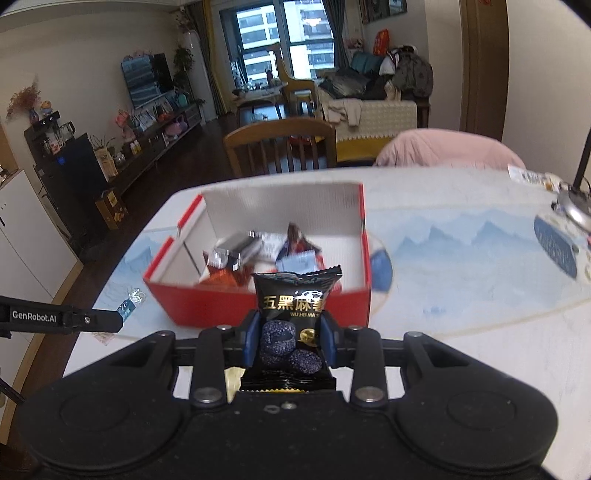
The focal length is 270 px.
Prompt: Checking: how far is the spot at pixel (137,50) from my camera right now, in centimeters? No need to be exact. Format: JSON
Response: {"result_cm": 256}

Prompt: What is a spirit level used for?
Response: Checking that a surface is level

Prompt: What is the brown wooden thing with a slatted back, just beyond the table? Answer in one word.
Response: Chair

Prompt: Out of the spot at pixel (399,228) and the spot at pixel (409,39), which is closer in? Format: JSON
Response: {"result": "spot at pixel (399,228)"}

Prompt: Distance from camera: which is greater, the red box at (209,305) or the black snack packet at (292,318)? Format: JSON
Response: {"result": "red box"}

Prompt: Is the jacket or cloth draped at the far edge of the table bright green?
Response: No, it's pink.

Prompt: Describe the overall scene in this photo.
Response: A black gripper is holding a small dark snack packet over a white table with a blue mountain design. Behind the packet is an open red and white box with more wrapped items inside. In the background is a living area with chairs, a television, a cabinet and a bright window.

